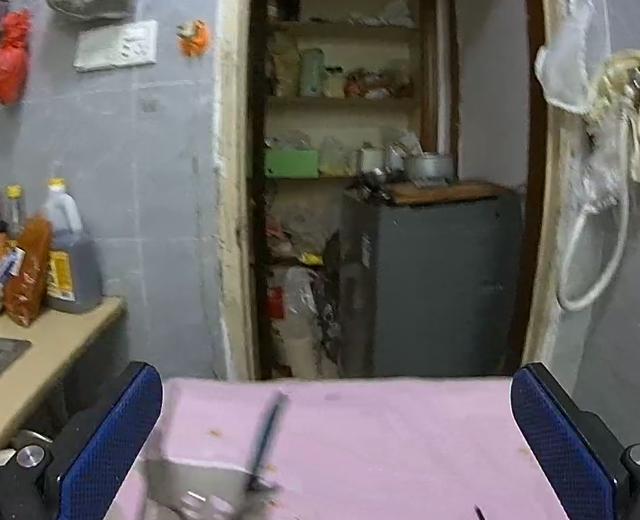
Prompt: Estimate the camera's range to the surface at (106,274).
Response: 0.775 m

Prompt: What's the length of the vector from the pink cloth at pixel (399,454) to the surface at (519,237)?
Response: 1.038 m

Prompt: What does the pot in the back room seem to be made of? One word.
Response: Metal

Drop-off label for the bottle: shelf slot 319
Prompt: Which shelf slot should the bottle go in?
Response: Slot 319

Prompt: Which of the two, the surface at (156,81) or the pink cloth at pixel (399,454), is further from the camera?
Response: The surface at (156,81)

Prompt: What's the depth to the surface at (181,99)?
Response: 0.706 m

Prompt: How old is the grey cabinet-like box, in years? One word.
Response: Unknown

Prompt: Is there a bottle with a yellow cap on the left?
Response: Yes, there is.

